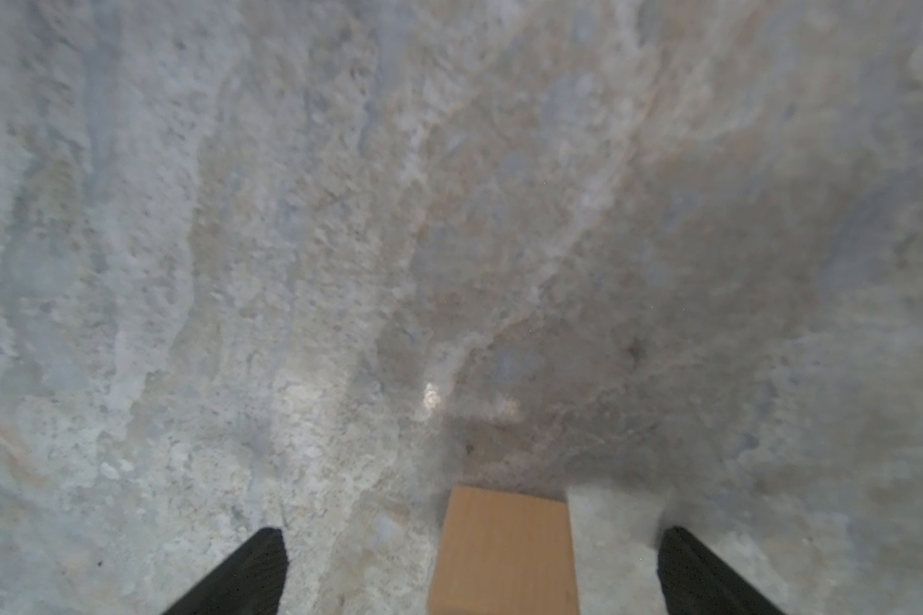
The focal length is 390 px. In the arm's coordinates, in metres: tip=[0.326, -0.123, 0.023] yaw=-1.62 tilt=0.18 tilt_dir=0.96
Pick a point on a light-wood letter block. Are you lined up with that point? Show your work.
Light-wood letter block: pixel (505, 564)
Going straight down, the gripper lands at: (475, 542)
Error right in the image ≈ 0.008 m
Error up in the image ≈ 0.007 m (measured in the arm's xy plane; from this camera angle, the point appears below the landing spot)
Image right, in the arm's axes = (cos(yaw), sin(yaw)) = (cos(-1.62), sin(-1.62)) = (-0.049, -0.999)
Image up, in the arm's axes = (-sin(yaw), cos(yaw)) = (0.999, -0.049)
Move = error right · image right + error up · image up = 0.008 · (-0.049, -0.999) + 0.007 · (0.999, -0.049) = (0.007, -0.008) m
New position = tip + move = (0.326, -0.123) + (0.007, -0.008) = (0.333, -0.131) m
Distance to move = √(0.007² + (-0.008)²) = 0.011 m
Lined up (within 0.02 m)? 0.011 < 0.02, so yes
